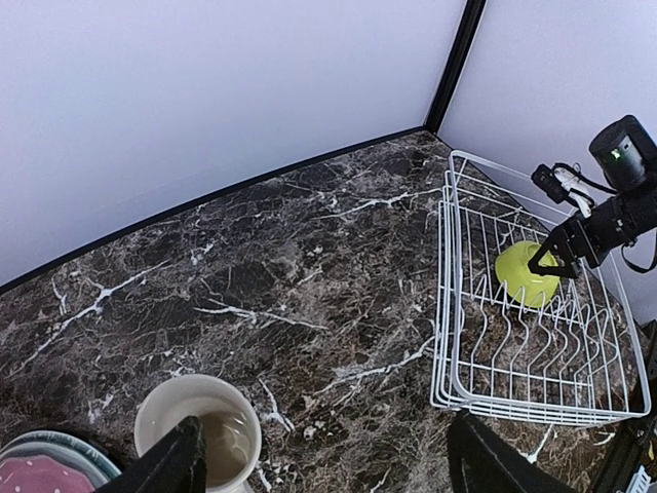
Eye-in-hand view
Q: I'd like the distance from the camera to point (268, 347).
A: 40.5 cm.
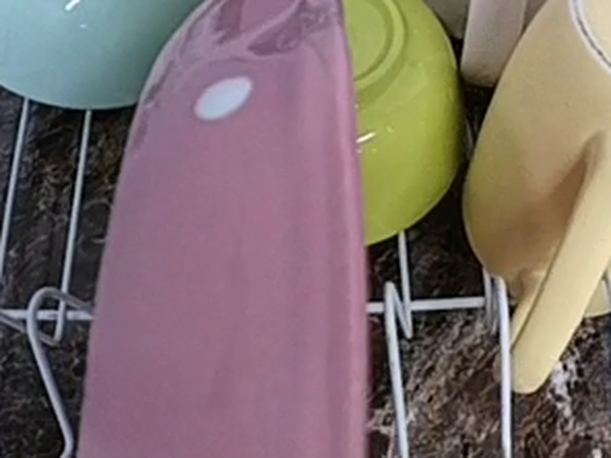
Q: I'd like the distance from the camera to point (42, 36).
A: 23.6 cm.
